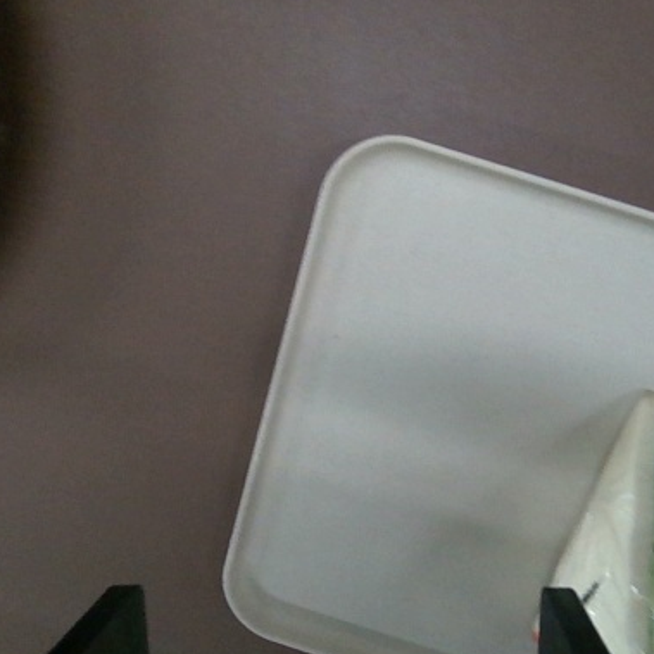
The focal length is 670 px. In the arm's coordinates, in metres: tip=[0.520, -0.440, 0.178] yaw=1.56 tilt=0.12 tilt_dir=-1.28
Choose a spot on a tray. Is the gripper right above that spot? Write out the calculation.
Tray: at (487, 311)
Where the gripper would land: (409, 418)
Error right in the picture ≈ 0.036 m
Error up in the picture ≈ 0.053 m
Picture right, in the arm's axes = (cos(yaw), sin(yaw)) = (cos(1.56), sin(1.56)) = (0.011, 1.000)
Picture up, in the arm's axes = (-sin(yaw), cos(yaw)) = (-1.000, 0.011)
Move = error right × picture right + error up × picture up = 0.036 × (0.011, 1.000) + 0.053 × (-1.000, 0.011) = (-0.053, 0.037) m
Target = tip + move = (0.520, -0.440) + (-0.053, 0.037) = (0.467, -0.403) m
Length of the move = √((-0.053)² + 0.037²) = 0.065 m
Lined up (within 0.02 m)? 0.065 ≥ 0.02, so no
